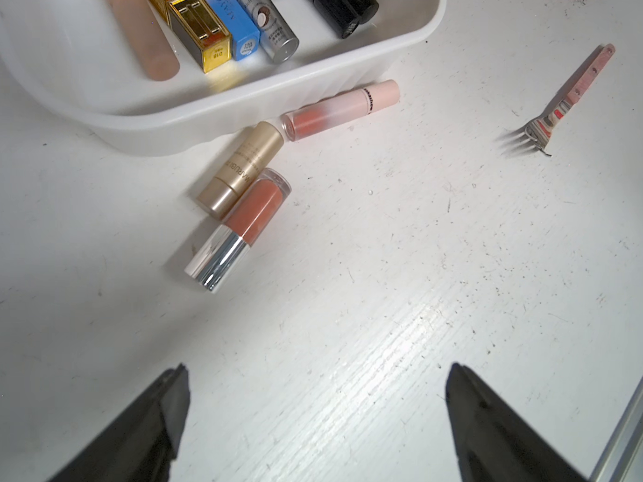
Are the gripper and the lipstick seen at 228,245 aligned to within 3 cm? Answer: no
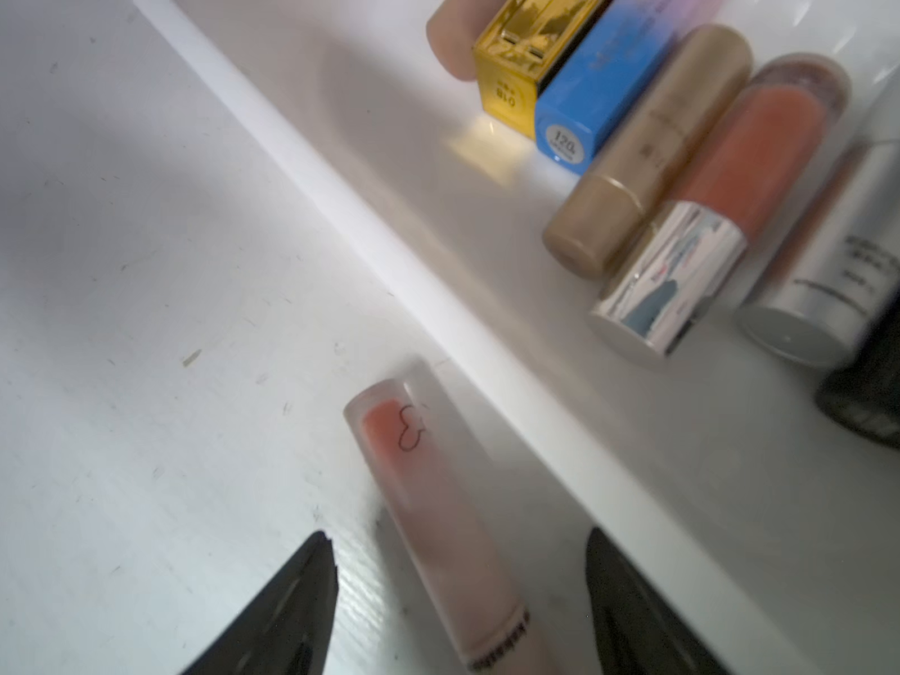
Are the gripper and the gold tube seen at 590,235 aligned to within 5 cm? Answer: no
